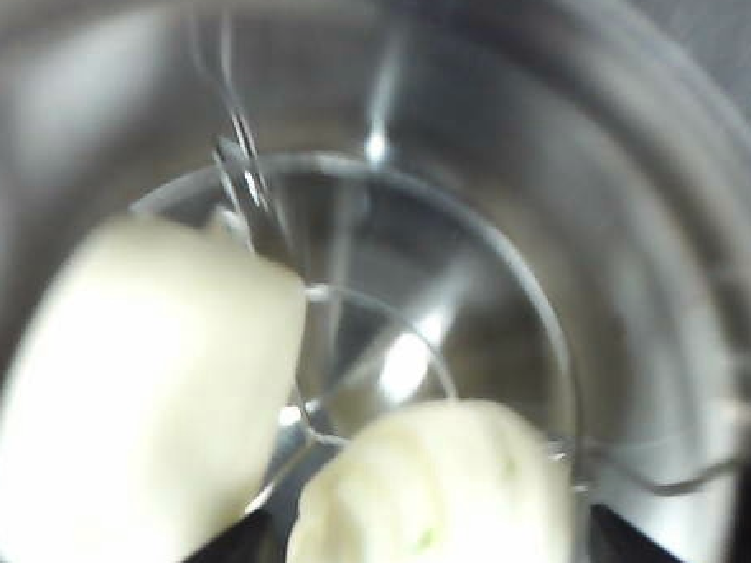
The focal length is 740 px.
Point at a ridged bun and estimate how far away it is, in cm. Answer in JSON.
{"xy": [433, 555], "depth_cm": 11.7}
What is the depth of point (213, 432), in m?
0.115
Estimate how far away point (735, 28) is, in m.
0.219
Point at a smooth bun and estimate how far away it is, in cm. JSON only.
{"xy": [139, 407], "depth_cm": 10.8}
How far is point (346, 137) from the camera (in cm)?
22.1
